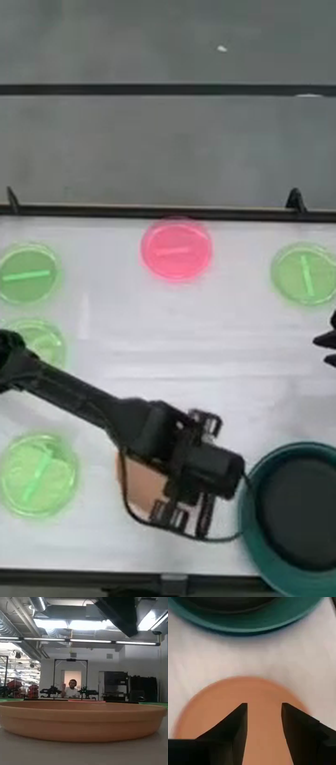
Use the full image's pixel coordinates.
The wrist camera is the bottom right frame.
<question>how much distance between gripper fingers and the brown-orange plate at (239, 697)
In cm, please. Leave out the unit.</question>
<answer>10.1</answer>
